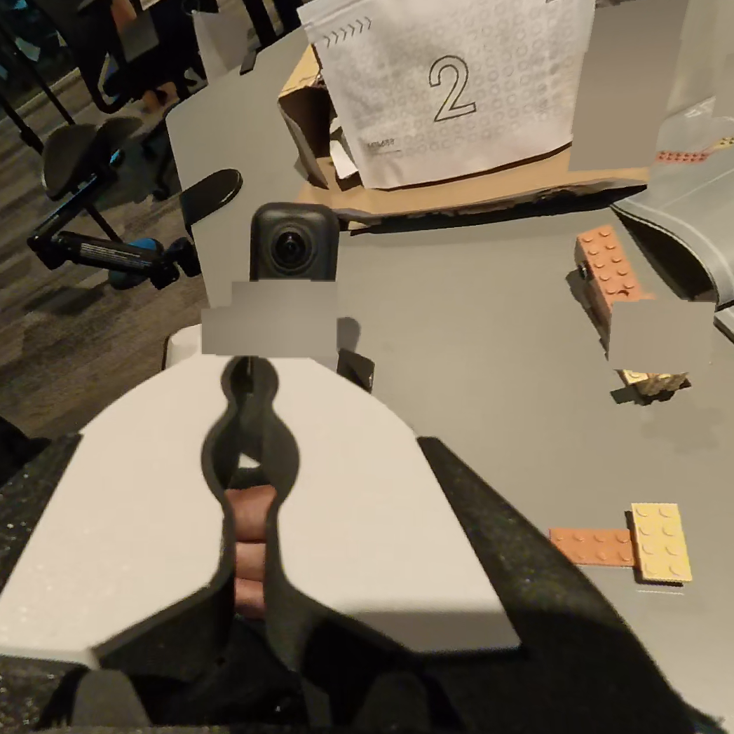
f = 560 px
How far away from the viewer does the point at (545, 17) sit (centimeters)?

37.5

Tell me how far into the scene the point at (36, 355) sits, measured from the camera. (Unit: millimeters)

1940

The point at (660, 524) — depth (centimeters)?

26.2

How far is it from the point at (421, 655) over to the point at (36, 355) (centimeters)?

226.5

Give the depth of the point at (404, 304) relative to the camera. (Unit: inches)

15.6

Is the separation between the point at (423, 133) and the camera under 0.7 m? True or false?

true

